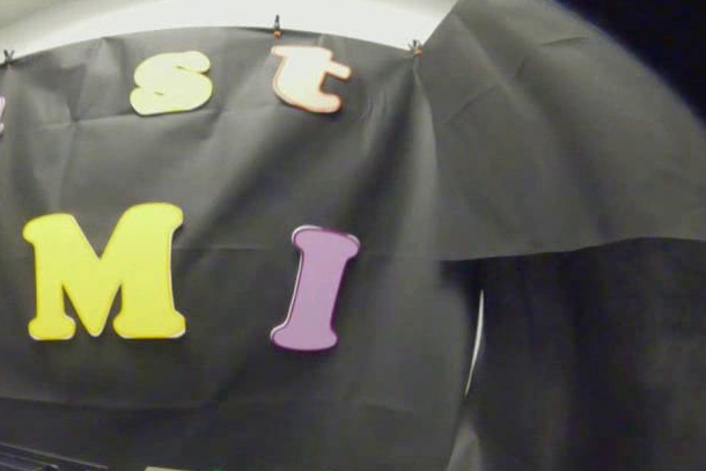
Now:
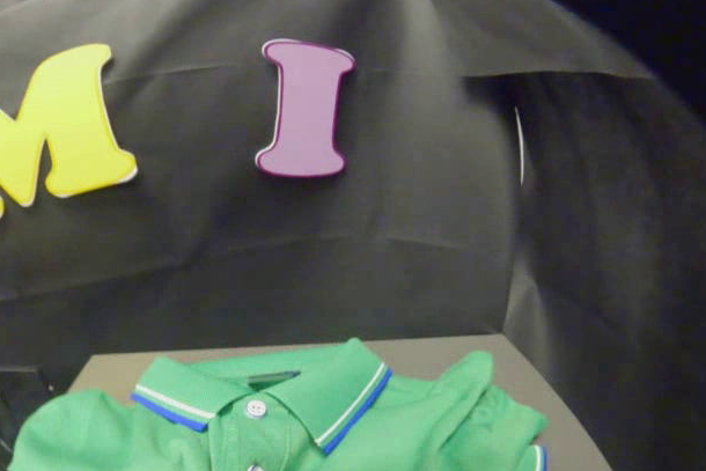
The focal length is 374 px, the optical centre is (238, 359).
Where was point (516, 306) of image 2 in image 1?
[457, 458]
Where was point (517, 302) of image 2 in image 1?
[459, 455]
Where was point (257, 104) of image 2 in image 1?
[280, 285]
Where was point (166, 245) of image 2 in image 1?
[194, 390]
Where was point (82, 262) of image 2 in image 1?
[127, 390]
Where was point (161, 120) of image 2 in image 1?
[209, 290]
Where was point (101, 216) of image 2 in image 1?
[149, 358]
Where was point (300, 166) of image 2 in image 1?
[303, 342]
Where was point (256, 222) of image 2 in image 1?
[265, 382]
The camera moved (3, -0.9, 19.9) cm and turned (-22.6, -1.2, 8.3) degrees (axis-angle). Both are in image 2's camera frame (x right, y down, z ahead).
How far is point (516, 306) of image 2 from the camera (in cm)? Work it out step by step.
Same point in image 1: (457, 458)
Lens distortion: too large to triangulate
Depth ≈ 50.6 cm
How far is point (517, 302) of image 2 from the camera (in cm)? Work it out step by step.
Same point in image 1: (459, 455)
Lens distortion: too large to triangulate
Depth ≈ 50.2 cm
